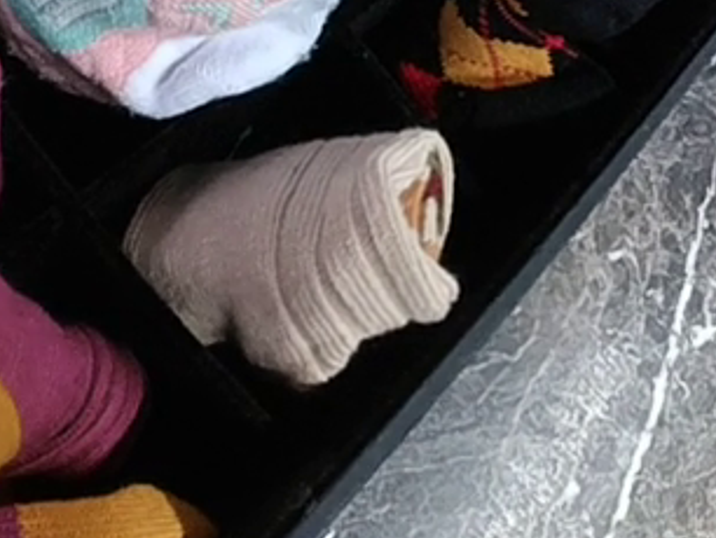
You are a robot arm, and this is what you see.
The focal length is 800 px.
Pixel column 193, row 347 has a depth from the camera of 17.6 centimetres.
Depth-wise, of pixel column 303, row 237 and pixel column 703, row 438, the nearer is pixel column 303, row 237.
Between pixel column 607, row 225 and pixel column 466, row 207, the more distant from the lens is pixel column 607, row 225.
